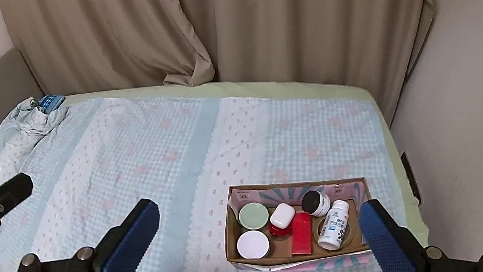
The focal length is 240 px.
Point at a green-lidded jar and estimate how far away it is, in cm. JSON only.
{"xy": [253, 215], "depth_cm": 51.4}
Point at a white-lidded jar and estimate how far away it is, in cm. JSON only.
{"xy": [253, 245], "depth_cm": 45.2}
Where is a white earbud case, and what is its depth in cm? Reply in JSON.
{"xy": [281, 215], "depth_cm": 49.5}
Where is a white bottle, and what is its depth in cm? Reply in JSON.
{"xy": [333, 224], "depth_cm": 43.9}
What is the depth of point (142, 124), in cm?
79.6
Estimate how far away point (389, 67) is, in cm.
83.2
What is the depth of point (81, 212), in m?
0.544
